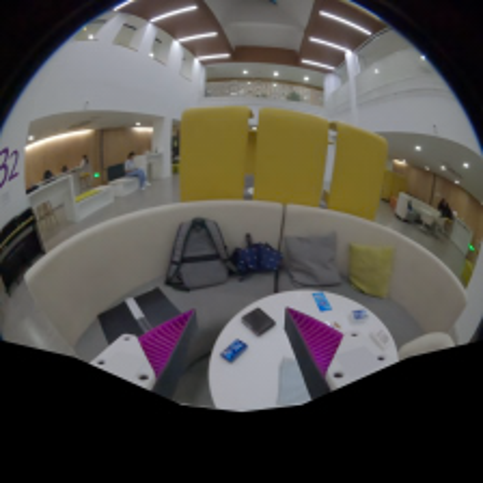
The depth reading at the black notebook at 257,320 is 71.7 centimeters.
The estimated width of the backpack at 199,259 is 38.3 centimeters.
